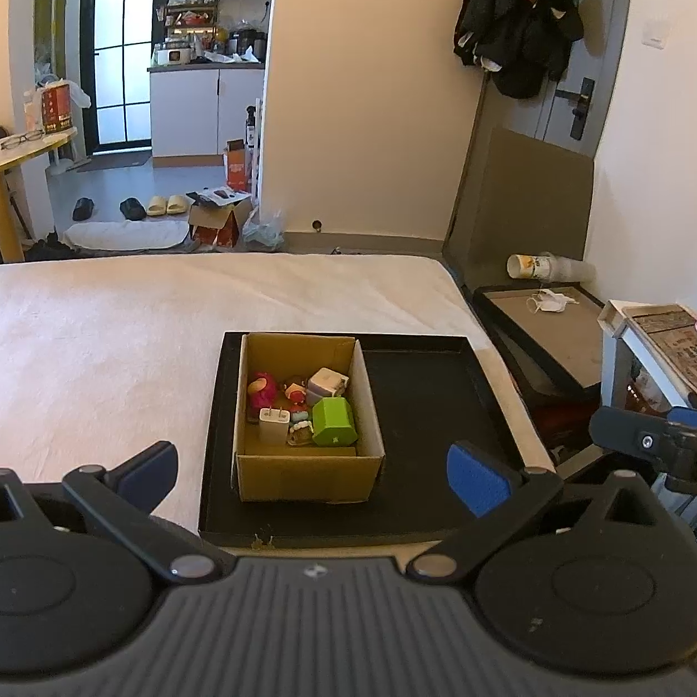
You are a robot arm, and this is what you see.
<question>Which way must the cardboard box at (x=265, y=472) move to reach the black tray at (x=432, y=394), left or right?</question>
<answer>Right</answer>
<question>If the black tray at (x=432, y=394) is the reference, is the cardboard box at (x=265, y=472) closer to the camera or farther away?</question>
<answer>Closer</answer>
<question>Is the measured width of the green block at (x=334, y=419) below 1 inch?</question>
<answer>No</answer>
